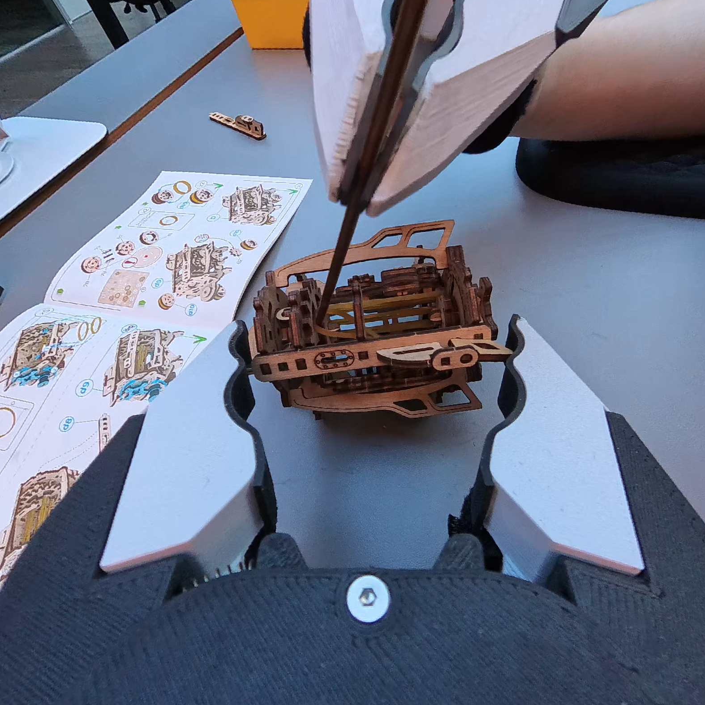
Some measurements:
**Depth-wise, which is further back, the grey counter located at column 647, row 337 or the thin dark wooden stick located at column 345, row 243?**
The grey counter

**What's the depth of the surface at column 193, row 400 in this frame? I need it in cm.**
9.4 cm

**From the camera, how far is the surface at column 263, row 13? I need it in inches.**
16.4 in

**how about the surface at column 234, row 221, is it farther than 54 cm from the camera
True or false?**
False

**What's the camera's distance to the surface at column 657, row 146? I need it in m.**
0.223 m

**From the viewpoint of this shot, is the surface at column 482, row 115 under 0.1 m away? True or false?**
True

